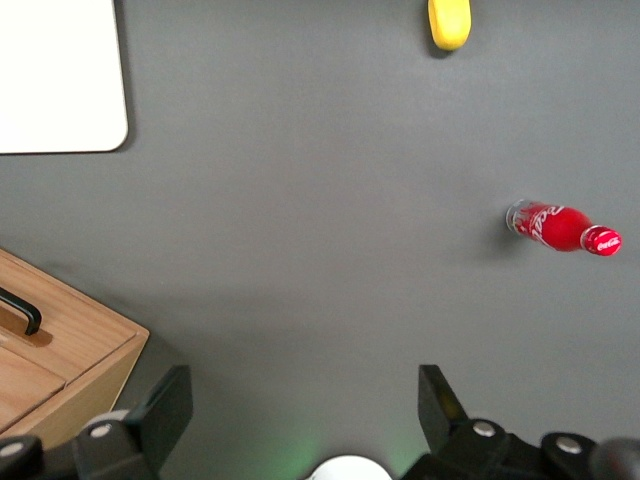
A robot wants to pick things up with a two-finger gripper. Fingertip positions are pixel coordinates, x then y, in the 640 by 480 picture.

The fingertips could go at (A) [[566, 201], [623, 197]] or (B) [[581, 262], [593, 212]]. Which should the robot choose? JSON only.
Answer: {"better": "B", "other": "misses"}

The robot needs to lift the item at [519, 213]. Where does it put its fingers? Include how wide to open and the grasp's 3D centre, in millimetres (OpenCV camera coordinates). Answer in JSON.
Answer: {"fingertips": [[572, 262], [595, 208]], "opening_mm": 59, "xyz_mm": [269, -5, 396]}

